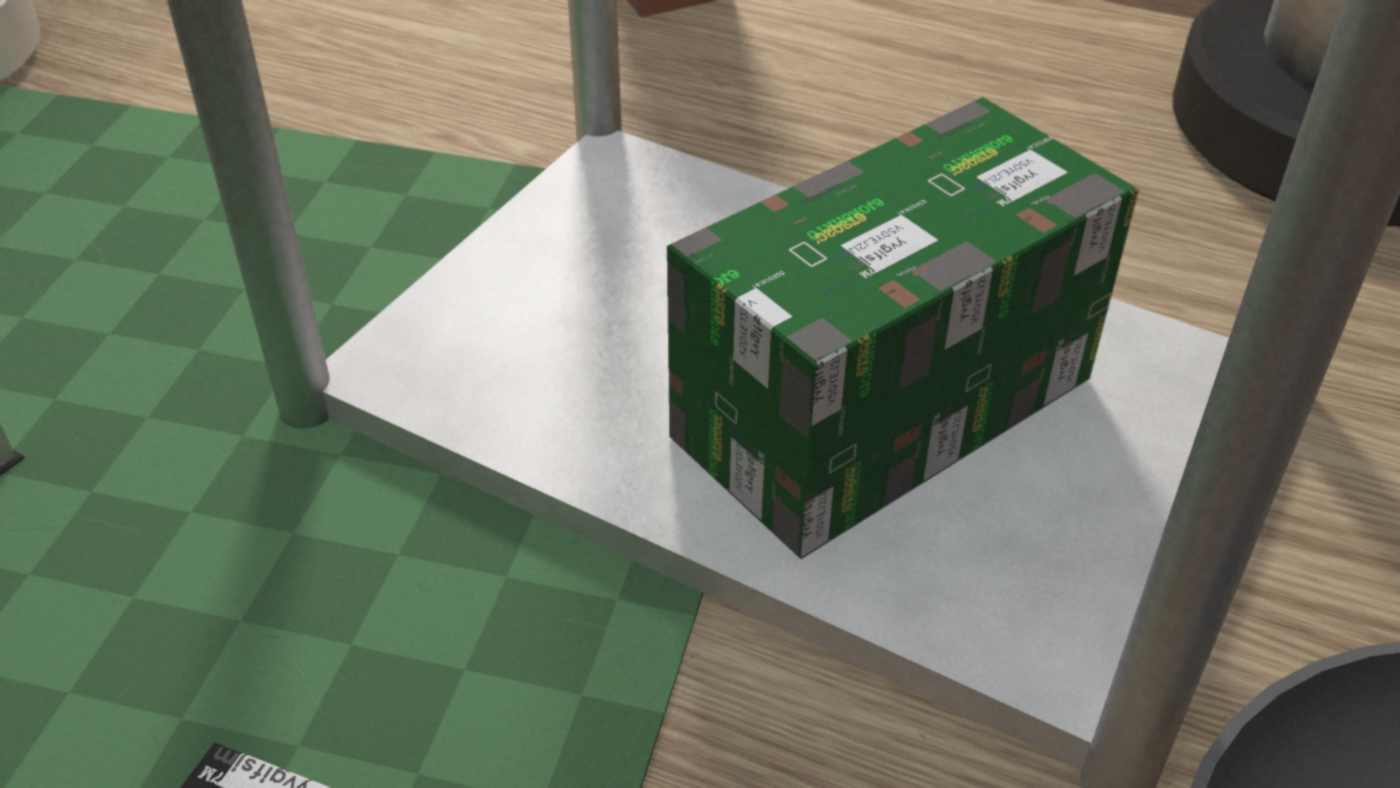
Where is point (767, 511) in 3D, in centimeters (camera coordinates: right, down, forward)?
(1.9, 3.3, 41.1)

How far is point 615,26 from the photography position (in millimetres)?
534

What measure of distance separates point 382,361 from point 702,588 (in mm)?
133

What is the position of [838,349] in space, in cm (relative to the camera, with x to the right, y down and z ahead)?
(3.4, -1.1, 36.0)

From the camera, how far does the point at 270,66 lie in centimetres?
62.4

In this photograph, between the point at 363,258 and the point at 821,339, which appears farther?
the point at 363,258

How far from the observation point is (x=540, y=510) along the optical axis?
17.04 inches

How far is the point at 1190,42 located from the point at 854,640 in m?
0.320

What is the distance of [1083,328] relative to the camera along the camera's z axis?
1.437 feet

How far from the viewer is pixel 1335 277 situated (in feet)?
0.802

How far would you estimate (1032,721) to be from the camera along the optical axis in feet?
1.221

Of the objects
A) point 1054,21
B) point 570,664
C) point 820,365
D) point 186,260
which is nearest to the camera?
point 820,365

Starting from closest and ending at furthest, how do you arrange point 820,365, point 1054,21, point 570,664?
point 820,365 < point 570,664 < point 1054,21

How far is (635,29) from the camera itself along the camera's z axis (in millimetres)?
649

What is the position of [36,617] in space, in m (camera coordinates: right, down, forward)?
(-0.186, 0.063, 0.407)

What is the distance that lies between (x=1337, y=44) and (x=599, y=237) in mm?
320

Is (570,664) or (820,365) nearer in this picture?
(820,365)

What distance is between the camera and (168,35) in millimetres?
643

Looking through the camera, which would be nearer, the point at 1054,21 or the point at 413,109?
the point at 413,109

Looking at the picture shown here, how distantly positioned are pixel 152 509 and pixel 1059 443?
0.275m

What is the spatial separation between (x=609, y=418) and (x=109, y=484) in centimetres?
15.4

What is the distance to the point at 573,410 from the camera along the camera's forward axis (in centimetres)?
45.1

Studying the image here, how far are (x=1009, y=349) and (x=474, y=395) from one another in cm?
16.5
